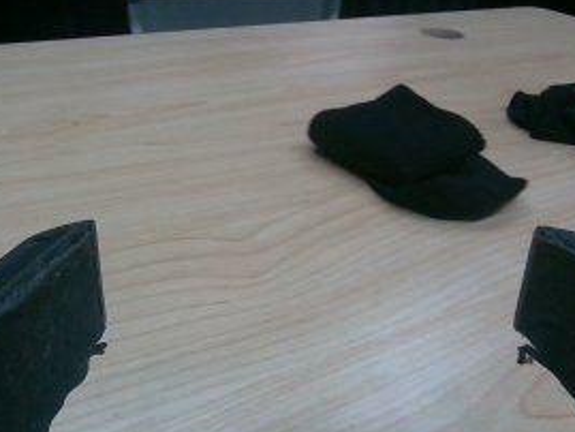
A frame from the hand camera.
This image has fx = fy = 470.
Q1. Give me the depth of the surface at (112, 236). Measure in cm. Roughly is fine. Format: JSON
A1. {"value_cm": 21}

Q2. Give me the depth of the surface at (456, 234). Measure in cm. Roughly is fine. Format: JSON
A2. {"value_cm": 23}

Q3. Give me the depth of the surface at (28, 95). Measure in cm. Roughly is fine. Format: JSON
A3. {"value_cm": 34}

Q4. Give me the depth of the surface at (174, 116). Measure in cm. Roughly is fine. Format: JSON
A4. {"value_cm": 32}

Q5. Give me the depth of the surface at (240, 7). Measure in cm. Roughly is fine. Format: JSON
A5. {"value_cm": 152}

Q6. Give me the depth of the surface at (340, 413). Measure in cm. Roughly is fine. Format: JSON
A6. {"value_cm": 15}

